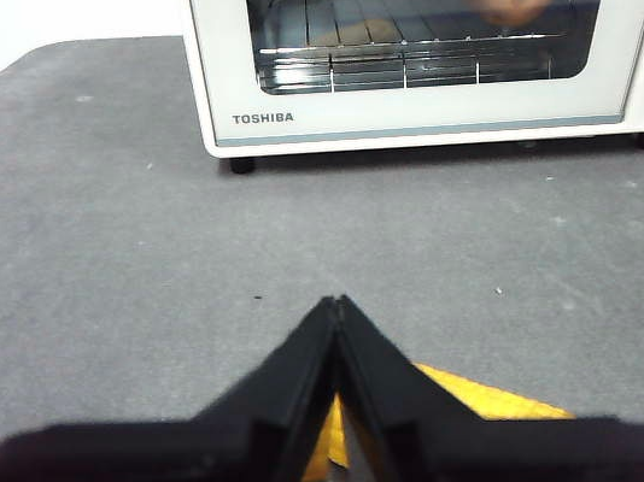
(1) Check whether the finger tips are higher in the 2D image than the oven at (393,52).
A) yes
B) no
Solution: B)
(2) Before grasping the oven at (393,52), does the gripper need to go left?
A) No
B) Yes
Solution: A)
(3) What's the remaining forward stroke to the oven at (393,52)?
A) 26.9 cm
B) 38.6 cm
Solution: A)
